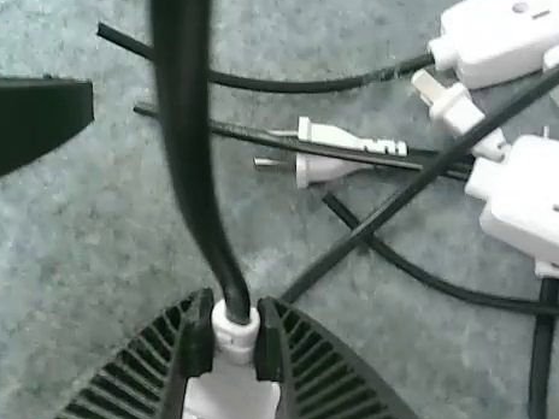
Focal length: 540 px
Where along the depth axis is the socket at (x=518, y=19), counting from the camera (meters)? I'd say 0.196 m.
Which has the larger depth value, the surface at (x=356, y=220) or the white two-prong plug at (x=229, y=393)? The surface at (x=356, y=220) sits farther back.
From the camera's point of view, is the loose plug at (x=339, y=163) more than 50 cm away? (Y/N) N
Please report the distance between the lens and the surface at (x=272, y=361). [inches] Maybe 4.4 in.
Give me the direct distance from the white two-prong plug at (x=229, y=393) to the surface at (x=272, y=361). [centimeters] Looks like 2.0 cm.
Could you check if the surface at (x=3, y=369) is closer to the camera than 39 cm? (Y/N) Y
